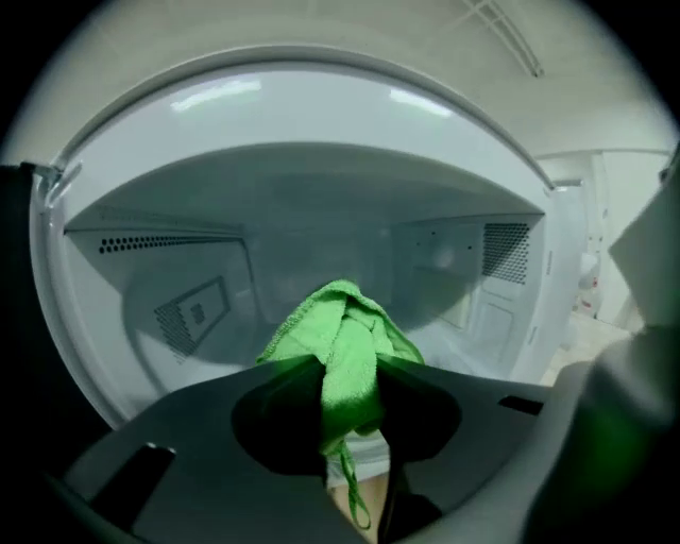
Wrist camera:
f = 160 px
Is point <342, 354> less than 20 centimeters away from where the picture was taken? Yes
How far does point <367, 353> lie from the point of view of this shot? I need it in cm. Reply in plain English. The camera is separated from point <367, 353> by 9.4 centimeters.
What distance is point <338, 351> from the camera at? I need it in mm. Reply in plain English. The distance from the camera to point <338, 351> is 92 millimeters.
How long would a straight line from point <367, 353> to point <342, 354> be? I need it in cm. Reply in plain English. A straight line from point <367, 353> to point <342, 354> would be 1.5 centimeters long.
